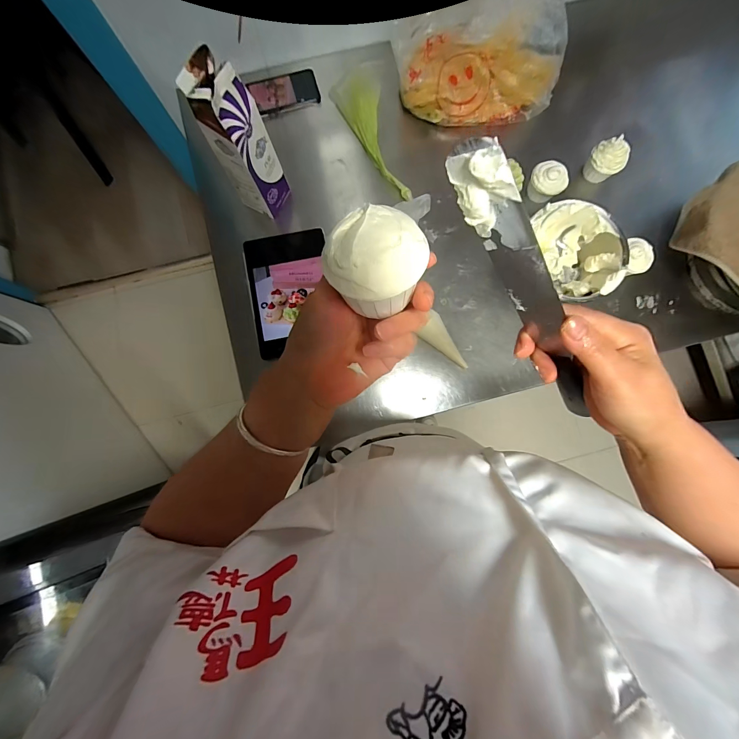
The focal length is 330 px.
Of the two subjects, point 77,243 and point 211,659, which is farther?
point 77,243

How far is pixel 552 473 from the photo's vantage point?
0.241 metres

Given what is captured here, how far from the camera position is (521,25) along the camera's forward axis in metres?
0.530

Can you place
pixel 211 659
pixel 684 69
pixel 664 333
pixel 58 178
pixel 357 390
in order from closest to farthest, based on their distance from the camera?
pixel 211 659 < pixel 357 390 < pixel 664 333 < pixel 684 69 < pixel 58 178

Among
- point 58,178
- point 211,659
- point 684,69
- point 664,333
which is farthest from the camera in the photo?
point 58,178

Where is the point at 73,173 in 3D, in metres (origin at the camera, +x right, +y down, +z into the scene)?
(-1.125, -0.745, 1.250)

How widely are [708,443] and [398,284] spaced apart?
0.257 metres

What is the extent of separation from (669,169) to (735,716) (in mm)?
1560

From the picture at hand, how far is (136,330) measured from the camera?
128.3 cm

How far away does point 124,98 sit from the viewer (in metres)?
0.631

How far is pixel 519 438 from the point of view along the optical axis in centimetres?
112.2

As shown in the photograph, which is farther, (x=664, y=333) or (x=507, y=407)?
(x=507, y=407)

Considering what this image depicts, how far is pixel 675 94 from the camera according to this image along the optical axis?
104.5cm

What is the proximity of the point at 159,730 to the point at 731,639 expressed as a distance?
25.2 cm

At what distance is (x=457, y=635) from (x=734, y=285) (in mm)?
728

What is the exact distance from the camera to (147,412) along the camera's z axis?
1262mm

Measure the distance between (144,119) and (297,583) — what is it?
2.979 ft

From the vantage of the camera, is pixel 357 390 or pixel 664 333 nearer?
pixel 357 390

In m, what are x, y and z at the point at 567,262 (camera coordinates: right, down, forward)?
(0.387, -0.210, 0.643)

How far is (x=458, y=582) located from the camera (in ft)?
0.589

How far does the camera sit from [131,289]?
1.299 meters

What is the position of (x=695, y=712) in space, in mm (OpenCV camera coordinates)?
(132, 138, 133)

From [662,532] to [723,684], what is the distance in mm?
86
